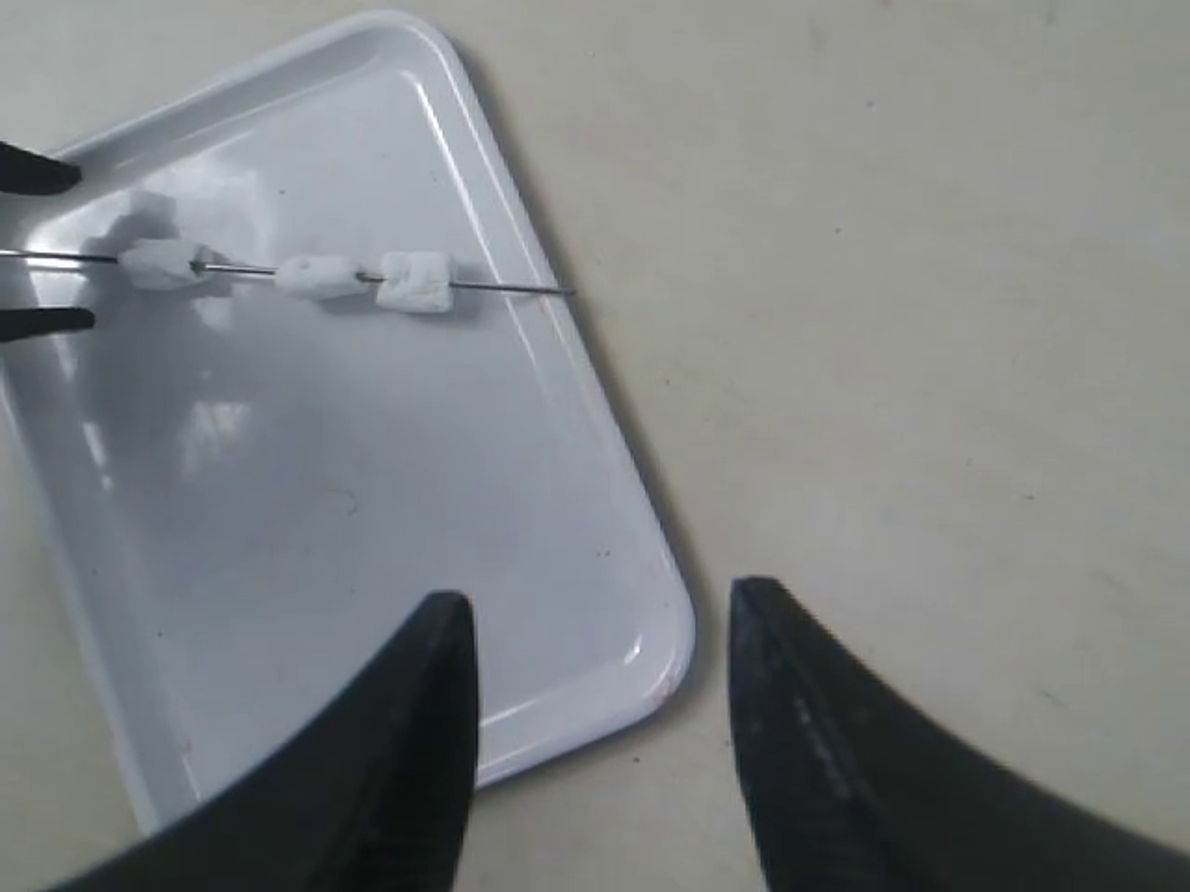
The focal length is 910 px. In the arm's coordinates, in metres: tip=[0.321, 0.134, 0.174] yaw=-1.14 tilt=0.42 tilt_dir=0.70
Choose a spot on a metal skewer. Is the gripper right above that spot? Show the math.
Metal skewer: pixel (497, 287)
Spot straight below the gripper: (652, 538)
Offset right in the image ≈ -0.056 m
Offset up in the image ≈ 0.086 m
Image right, in the arm's axes = (cos(yaw), sin(yaw)) = (cos(-1.14), sin(-1.14)) = (0.418, -0.909)
Image up, in the arm's axes = (-sin(yaw), cos(yaw)) = (0.909, 0.418)
Move = offset right × image right + offset up × image up = -0.056 × (0.418, -0.909) + 0.086 × (0.909, 0.418) = (0.055, 0.087) m
Target = tip + move = (0.321, 0.134) + (0.055, 0.087) = (0.376, 0.221) m
Distance to move = √(0.055² + 0.087²) = 0.103 m
Lined up (within 0.02 m)? 0.103 ≥ 0.02, so no
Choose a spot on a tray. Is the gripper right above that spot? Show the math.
Tray: pixel (266, 469)
Spot straight below the gripper: (652, 538)
Offset right in the image ≈ -0.137 m
Offset up in the image ≈ 0.021 m
Image right, in the arm's axes = (cos(yaw), sin(yaw)) = (cos(-1.14), sin(-1.14)) = (0.418, -0.909)
Image up, in the arm's axes = (-sin(yaw), cos(yaw)) = (0.909, 0.418)
Move = offset right × image right + offset up × image up = -0.137 × (0.418, -0.909) + 0.021 × (0.909, 0.418) = (-0.038, 0.133) m
Target = tip + move = (0.321, 0.134) + (-0.038, 0.133) = (0.283, 0.267) m
Distance to move = √((-0.038)² + 0.133²) = 0.138 m
Lined up (within 0.02 m)? 0.138 ≥ 0.02, so no
